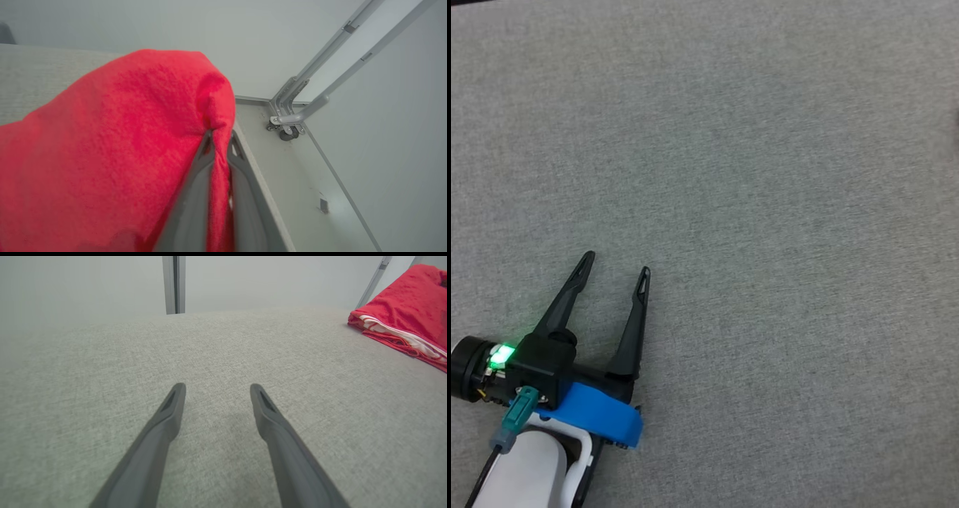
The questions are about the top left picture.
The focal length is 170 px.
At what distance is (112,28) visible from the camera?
44.2cm

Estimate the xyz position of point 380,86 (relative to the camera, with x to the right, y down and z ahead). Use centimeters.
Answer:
(49.9, -12.0, 52.7)

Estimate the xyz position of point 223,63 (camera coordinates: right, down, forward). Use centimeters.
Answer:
(0.0, -22.2, 63.1)

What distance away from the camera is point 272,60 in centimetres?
68.9

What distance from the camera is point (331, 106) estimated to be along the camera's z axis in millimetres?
654

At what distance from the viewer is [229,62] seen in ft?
2.075

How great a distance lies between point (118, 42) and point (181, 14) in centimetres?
19.2

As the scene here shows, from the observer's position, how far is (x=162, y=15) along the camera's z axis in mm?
451

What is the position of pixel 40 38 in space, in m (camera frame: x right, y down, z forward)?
(-0.457, -0.213, 0.404)

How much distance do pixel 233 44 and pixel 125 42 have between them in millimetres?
330

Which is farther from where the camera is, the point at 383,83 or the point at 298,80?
the point at 298,80

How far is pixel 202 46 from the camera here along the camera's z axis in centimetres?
55.2

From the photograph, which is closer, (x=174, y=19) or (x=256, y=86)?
(x=174, y=19)

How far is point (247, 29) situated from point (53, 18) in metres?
0.508

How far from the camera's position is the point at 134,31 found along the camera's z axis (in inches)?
18.23

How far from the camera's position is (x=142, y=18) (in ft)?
1.455

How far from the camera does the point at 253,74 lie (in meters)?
0.724

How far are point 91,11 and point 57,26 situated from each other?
0.301 feet

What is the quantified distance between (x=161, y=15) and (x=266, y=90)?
549 millimetres

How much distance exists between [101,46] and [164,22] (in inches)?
7.50
